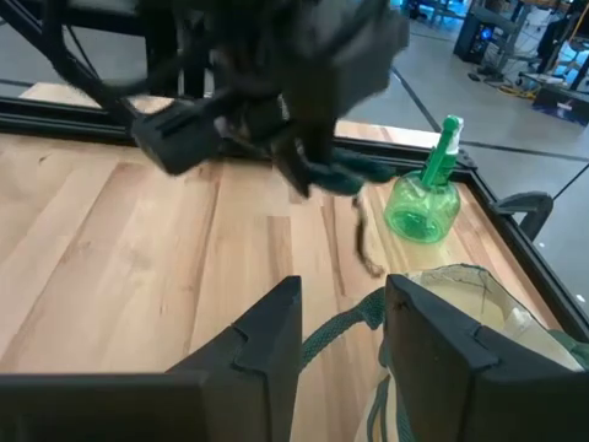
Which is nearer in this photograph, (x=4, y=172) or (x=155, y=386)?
(x=155, y=386)

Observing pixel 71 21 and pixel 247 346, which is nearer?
pixel 247 346

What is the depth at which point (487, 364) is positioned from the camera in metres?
0.060

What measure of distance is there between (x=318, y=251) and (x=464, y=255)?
0.618ft

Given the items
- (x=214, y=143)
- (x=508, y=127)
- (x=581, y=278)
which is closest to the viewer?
(x=214, y=143)

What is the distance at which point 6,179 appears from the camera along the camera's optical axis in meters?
0.478

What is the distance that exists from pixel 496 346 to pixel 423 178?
42.0 cm

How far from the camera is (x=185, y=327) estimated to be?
1.164 feet

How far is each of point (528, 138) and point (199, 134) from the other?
11.444 feet

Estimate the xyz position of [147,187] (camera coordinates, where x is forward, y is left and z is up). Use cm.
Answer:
(50.8, 18.4, 4.2)

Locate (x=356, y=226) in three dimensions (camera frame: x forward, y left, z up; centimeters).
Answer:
(50.6, -7.9, -0.7)

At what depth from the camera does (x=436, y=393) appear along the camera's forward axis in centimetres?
7.3

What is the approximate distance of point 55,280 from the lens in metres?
0.373

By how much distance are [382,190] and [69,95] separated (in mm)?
518

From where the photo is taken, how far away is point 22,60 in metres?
2.763

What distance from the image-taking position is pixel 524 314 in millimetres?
230

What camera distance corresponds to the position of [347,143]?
64.6cm
